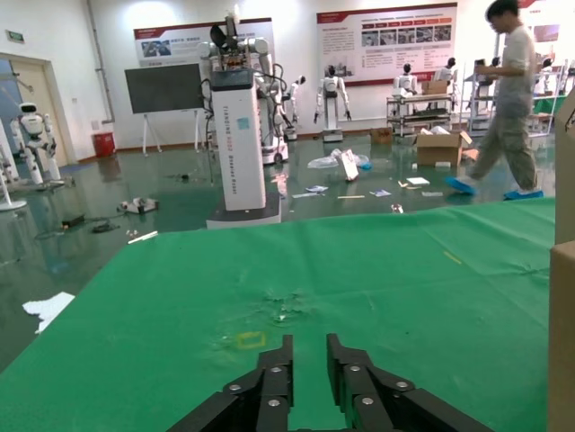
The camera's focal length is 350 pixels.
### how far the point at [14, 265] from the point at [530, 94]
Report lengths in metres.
3.880 m

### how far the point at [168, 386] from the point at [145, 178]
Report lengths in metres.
4.926 m

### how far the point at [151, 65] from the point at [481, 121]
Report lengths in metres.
5.521 m

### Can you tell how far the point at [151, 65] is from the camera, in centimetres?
614.3 cm

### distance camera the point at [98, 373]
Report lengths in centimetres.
40.4 cm

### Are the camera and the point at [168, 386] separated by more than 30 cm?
Yes

